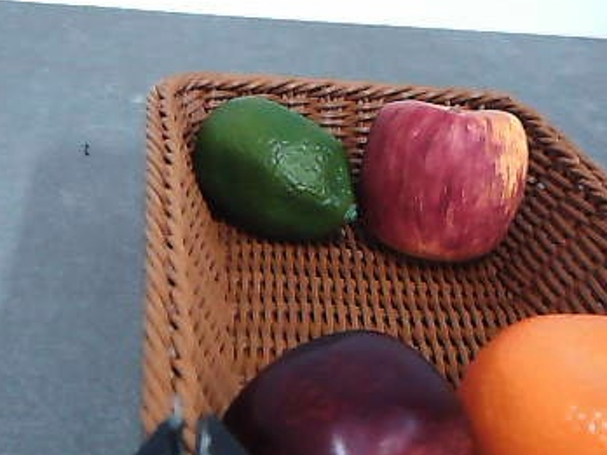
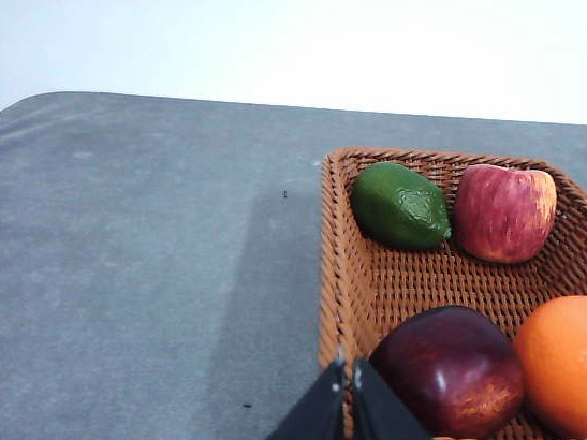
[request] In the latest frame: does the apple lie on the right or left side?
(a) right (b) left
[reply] (a)
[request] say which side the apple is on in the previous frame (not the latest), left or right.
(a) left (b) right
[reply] (b)
